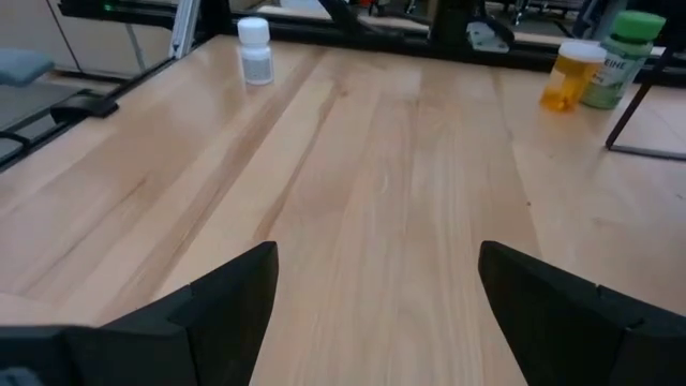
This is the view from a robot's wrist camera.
Q: To set a cup down right next to the cap located at (x=637, y=25), which side of the image should it go on, right or left?
A. right B. left
A: A
Q: If a wiper moved leftward across the whole photo, which would it pass later, the white bottle located at (x=253, y=26) or the cap located at (x=637, y=25)?
A. the cap B. the white bottle
A: B
